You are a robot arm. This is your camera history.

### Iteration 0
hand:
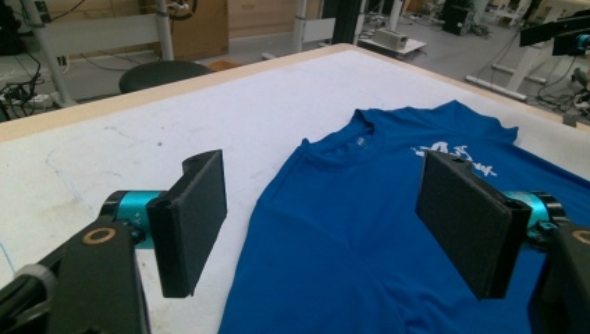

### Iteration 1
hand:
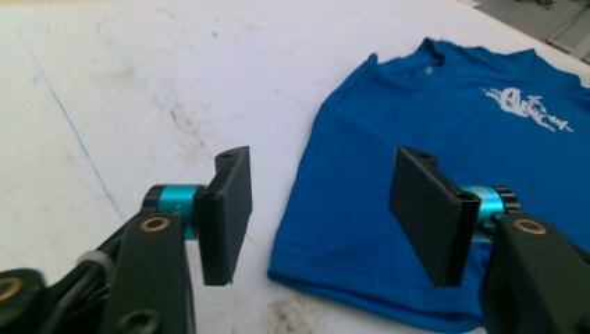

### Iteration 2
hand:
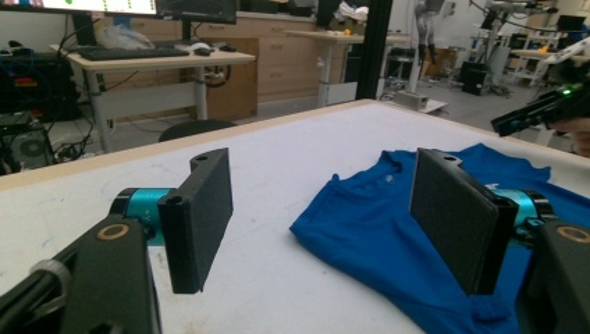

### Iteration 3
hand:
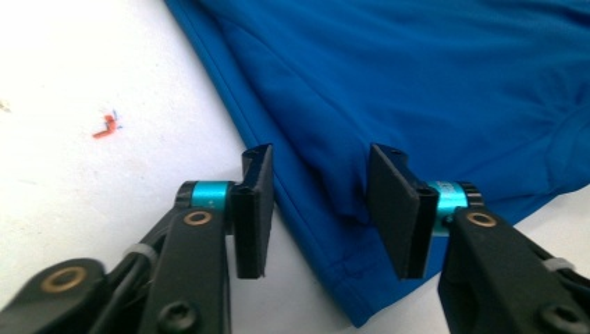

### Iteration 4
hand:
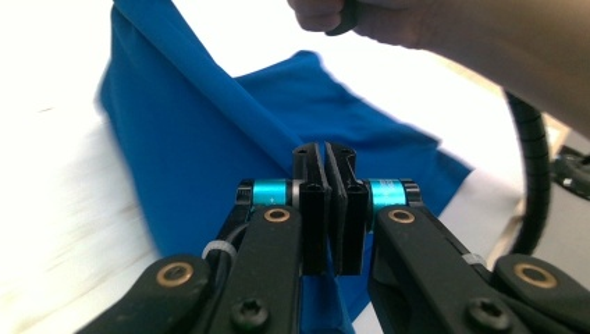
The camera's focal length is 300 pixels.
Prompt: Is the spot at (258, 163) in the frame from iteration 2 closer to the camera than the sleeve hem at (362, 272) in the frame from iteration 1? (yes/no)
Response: No.

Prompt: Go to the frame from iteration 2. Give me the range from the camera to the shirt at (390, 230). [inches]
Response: 11.3

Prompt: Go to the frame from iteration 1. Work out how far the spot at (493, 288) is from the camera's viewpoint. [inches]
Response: 2.7

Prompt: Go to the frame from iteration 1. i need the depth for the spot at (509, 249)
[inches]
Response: 2.5

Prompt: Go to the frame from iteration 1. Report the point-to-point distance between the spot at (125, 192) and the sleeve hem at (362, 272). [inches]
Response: 5.3

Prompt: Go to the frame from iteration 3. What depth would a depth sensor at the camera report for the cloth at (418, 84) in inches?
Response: 5.9

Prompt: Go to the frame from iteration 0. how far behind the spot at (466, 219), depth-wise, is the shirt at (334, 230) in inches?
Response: 6.6

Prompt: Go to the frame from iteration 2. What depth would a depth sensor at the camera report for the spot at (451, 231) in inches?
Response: 3.4

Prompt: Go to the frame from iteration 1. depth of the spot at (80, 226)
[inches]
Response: 5.8

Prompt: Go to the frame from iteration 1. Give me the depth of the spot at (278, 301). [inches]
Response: 5.7

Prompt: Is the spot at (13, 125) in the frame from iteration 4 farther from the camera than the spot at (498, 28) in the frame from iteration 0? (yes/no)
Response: No.

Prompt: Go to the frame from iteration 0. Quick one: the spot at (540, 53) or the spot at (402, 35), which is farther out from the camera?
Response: spot at (402, 35)

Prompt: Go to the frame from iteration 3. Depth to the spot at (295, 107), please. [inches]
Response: 4.4

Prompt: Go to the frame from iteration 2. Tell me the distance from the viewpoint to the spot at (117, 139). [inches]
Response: 79.1

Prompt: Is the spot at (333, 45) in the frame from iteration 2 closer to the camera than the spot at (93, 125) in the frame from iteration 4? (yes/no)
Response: No.

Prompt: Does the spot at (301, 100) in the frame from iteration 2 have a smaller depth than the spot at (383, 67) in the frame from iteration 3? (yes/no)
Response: No.

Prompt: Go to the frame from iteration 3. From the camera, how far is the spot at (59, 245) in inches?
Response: 3.7

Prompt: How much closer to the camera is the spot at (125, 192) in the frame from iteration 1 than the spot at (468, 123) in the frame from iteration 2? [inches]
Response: 105.0

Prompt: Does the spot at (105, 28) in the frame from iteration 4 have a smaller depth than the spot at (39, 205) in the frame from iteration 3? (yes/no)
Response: No.

